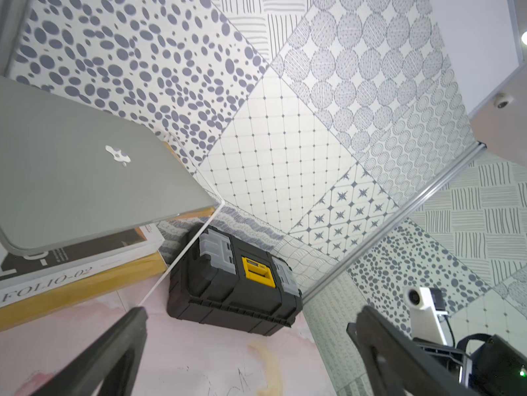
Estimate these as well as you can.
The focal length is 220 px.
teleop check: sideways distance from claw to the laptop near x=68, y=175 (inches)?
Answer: From here, 7 in to the left.
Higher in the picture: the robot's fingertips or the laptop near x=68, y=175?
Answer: The laptop near x=68, y=175 is higher in the picture.
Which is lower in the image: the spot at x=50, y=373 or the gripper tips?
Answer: In the image, the spot at x=50, y=373 appears lower than the gripper tips.
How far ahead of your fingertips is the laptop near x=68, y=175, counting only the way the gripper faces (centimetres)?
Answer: 13 cm forward.
